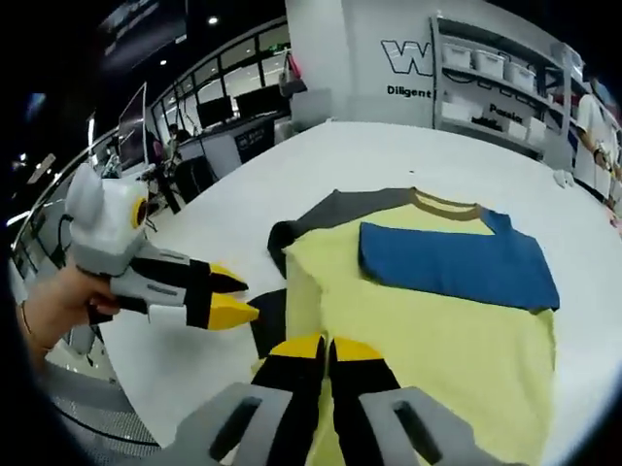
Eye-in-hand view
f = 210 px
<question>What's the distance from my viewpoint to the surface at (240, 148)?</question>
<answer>179.6 cm</answer>
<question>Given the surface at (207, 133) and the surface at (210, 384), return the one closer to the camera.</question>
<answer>The surface at (210, 384)</answer>
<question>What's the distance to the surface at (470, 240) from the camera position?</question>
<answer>22.1 cm</answer>
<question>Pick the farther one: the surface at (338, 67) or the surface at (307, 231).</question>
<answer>The surface at (338, 67)</answer>
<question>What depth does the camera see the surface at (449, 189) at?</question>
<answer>33.0 cm</answer>
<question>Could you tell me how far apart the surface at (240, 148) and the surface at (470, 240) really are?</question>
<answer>210.8 cm</answer>
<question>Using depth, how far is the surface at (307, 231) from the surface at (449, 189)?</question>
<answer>28.6 cm</answer>
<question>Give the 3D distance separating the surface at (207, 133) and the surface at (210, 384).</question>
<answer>265.4 cm</answer>
